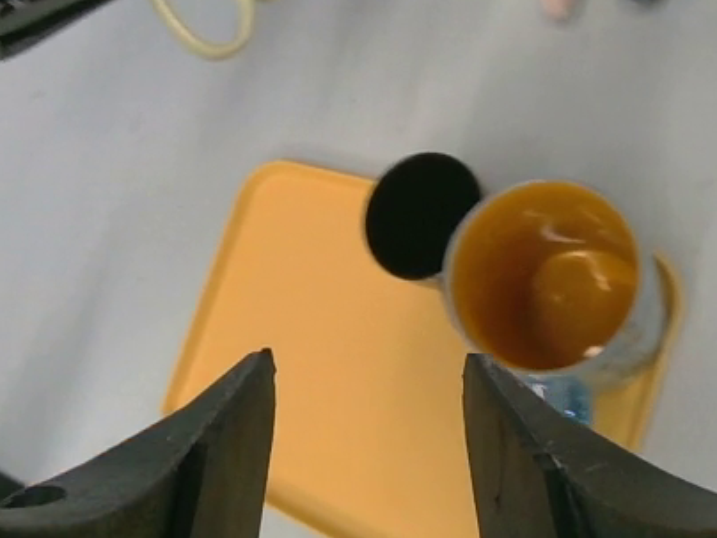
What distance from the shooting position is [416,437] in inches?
16.37

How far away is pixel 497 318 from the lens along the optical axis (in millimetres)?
347

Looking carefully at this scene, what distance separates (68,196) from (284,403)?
0.980 ft

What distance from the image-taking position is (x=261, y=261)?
499 millimetres

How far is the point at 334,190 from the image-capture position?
48.4cm

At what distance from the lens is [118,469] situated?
0.278ft

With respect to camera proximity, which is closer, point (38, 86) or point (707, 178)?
point (707, 178)

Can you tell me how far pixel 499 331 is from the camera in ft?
1.12

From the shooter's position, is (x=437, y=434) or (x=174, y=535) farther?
(x=437, y=434)

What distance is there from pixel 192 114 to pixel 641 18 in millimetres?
342

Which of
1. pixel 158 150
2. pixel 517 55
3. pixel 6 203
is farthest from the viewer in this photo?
pixel 6 203

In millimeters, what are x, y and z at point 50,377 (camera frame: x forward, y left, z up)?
(575, 255, -90)

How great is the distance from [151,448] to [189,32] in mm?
262

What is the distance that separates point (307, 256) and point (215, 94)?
17.2 cm

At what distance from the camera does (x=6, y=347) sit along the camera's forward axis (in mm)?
608

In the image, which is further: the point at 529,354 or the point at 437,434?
the point at 437,434

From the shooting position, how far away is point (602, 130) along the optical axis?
1.342 feet

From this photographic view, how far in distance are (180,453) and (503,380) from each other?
0.188ft

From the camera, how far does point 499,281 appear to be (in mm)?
353

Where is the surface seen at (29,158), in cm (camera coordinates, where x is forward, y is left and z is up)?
(65.3, 30.7, 10.2)

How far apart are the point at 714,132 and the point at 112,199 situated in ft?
1.49

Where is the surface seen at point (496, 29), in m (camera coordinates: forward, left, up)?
(0.458, -0.091, 0.158)

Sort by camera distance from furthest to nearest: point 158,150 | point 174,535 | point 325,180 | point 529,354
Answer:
point 158,150, point 325,180, point 529,354, point 174,535
